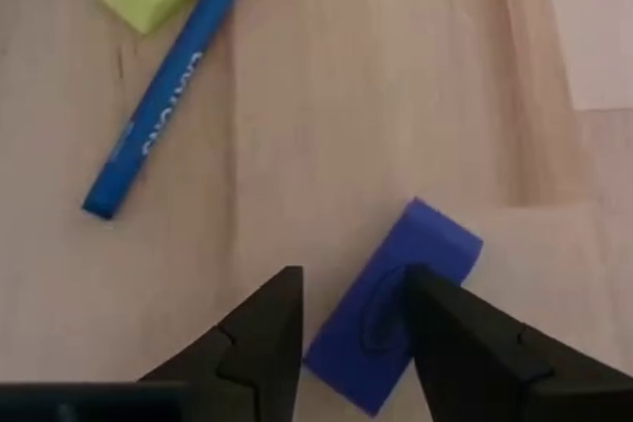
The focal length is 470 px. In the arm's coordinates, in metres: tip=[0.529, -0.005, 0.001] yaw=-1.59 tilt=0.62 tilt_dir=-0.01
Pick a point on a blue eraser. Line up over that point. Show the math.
Blue eraser: pixel (358, 357)
Where the gripper would land: (365, 284)
Offset right in the picture ≈ -0.002 m
Offset up in the picture ≈ -0.016 m
Picture right, in the arm's axes = (cos(yaw), sin(yaw)) = (cos(-1.59), sin(-1.59)) = (-0.019, -1.000)
Picture up, in the arm's axes = (-sin(yaw), cos(yaw)) = (1.000, -0.019)
Move = offset right × picture right + offset up × picture up = -0.002 × (-0.019, -1.000) + (-0.016) × (1.000, -0.019) = (-0.016, 0.002) m
Goal = tip + move = (0.529, -0.005) + (-0.016, 0.002) = (0.513, -0.003) m
Distance to move = √((-0.016)² + 0.002²) = 0.016 m
Already lined up (within 0.02 m)? 0.016 < 0.02, so yes
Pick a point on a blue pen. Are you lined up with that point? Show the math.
Blue pen: pixel (152, 115)
Where the gripper would land: (365, 284)
Offset right in the picture ≈ -0.053 m
Offset up in the picture ≈ 0.042 m
Picture right, in the arm's axes = (cos(yaw), sin(yaw)) = (cos(-1.59), sin(-1.59)) = (-0.019, -1.000)
Picture up, in the arm's axes = (-sin(yaw), cos(yaw)) = (1.000, -0.019)
Move = offset right × picture right + offset up × picture up = -0.053 × (-0.019, -1.000) + 0.042 × (1.000, -0.019) = (0.043, 0.052) m
Goal = tip + move = (0.529, -0.005) + (0.043, 0.052) = (0.572, 0.047) m
Distance to move = √(0.043² + 0.052²) = 0.067 m
Lined up (within 0.02 m)? 0.067 ≥ 0.02, so no
